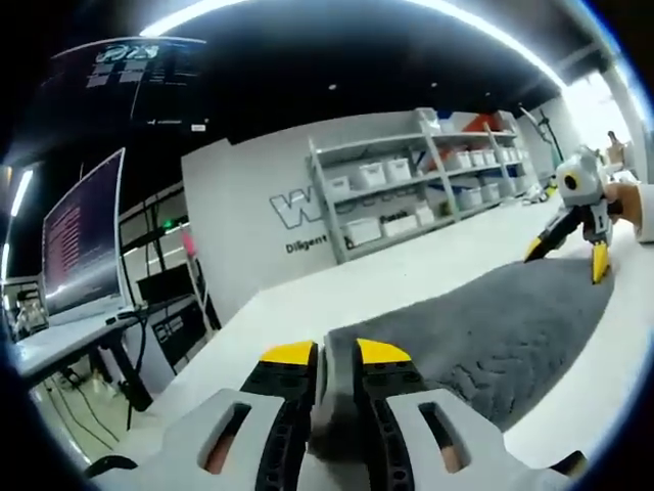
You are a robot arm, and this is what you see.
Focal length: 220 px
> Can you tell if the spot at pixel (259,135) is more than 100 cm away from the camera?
yes
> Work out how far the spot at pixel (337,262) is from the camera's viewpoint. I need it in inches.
110.2 in
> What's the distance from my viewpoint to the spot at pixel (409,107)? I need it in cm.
296.1 cm
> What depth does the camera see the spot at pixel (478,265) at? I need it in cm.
36.5 cm
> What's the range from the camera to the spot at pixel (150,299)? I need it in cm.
245.7 cm
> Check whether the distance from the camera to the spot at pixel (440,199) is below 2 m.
no
